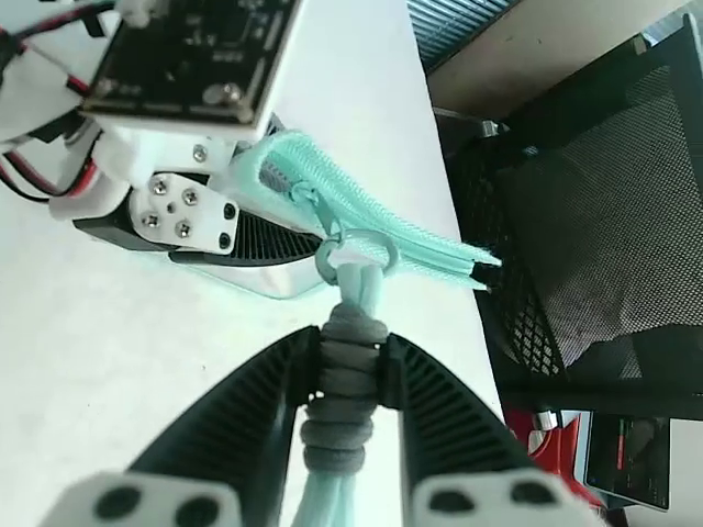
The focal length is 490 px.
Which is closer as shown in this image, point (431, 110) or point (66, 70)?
point (66, 70)

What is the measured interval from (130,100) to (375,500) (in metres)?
0.38

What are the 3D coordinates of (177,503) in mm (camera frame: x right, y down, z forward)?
(-27, 36, 74)

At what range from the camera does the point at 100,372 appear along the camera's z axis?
28.3 cm

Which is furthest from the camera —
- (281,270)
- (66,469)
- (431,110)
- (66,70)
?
(431,110)

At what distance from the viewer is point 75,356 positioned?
27.6cm

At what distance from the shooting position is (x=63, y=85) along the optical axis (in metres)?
0.14

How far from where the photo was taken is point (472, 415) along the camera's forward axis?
0.10 metres

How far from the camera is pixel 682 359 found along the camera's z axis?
0.61m

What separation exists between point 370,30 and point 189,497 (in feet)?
1.72

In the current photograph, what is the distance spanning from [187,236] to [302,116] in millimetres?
291

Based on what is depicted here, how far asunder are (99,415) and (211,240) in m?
0.17

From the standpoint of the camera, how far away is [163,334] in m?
0.31

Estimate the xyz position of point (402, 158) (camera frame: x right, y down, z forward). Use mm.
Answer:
(42, -110, 517)

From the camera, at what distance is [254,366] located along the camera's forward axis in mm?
117

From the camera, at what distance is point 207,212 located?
169 millimetres

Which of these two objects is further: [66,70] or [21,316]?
[21,316]
